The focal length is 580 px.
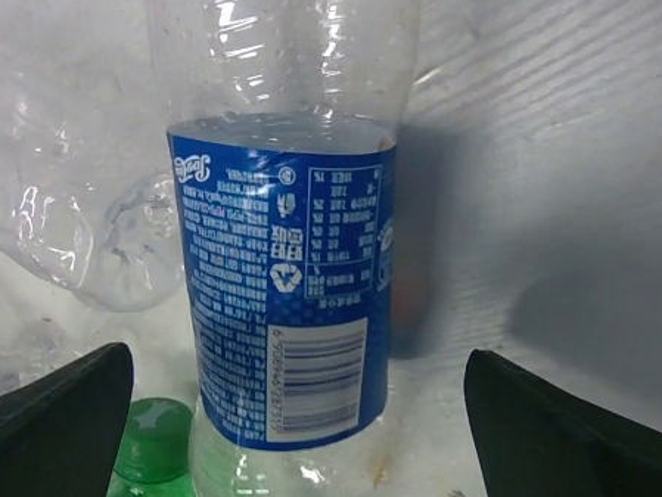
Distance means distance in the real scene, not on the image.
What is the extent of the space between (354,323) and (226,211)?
4.0 centimetres

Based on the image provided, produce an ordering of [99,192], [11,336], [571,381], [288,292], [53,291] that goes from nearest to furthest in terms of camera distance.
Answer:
[288,292] → [571,381] → [99,192] → [53,291] → [11,336]

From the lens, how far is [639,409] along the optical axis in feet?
0.48

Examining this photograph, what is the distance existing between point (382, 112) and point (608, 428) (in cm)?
10.4

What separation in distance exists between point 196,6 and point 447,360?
0.448ft

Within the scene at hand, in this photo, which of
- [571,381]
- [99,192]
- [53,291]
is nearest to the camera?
[571,381]

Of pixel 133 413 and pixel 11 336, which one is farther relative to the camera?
pixel 11 336

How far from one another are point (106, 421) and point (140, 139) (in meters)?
0.12

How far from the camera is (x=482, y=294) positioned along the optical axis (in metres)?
0.16

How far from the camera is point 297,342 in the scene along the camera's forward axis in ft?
0.44

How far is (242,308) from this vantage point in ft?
0.44

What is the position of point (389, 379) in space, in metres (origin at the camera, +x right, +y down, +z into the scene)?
(0.019, 0.042, 0.185)

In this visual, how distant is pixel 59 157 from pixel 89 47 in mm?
51

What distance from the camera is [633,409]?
149mm

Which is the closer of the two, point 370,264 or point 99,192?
point 370,264

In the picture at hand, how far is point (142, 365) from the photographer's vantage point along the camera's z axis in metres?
0.25

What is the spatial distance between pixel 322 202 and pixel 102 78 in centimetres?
13.9

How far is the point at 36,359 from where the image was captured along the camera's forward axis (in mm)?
279

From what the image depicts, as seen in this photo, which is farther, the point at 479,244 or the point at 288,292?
the point at 479,244

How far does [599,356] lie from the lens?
0.15 metres

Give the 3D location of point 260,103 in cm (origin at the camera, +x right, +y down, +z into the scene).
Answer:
(-2.2, -4.5, 18.6)

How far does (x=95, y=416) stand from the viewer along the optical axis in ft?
0.39

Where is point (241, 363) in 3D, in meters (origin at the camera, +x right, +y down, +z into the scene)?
(-0.022, 0.028, 0.138)
